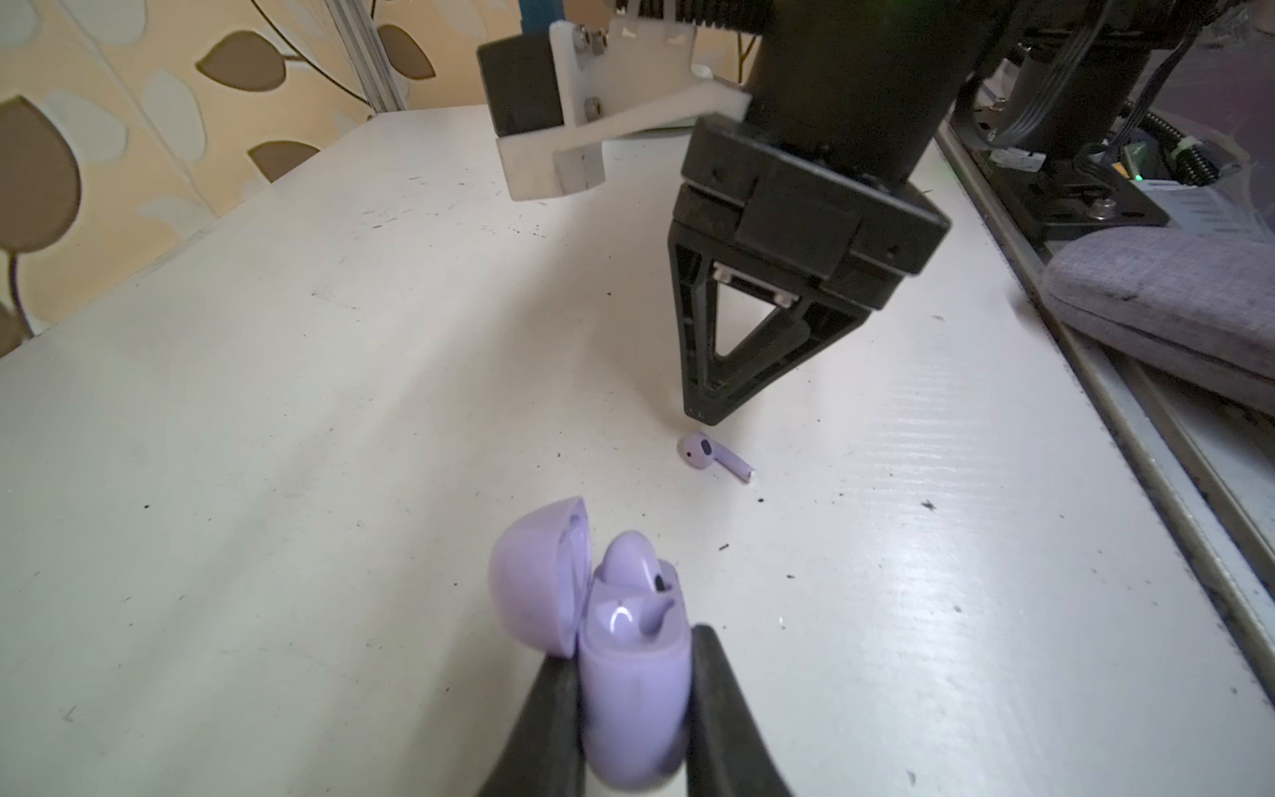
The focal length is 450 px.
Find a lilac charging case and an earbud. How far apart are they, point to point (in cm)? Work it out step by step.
Lilac charging case: at (608, 618), depth ≈ 8.2 cm
Earbud: at (701, 449), depth ≈ 19.8 cm
Gap in the image plane ≈ 3.7 cm
Depth gap = 19.8 − 8.2 = 11.6 cm
Distance = √(gap in the image plane² + depth gap²) = √(3.7² + 11.6²) = 12.2 cm
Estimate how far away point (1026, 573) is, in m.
0.157
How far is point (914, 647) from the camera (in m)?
0.147
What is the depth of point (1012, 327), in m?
0.234
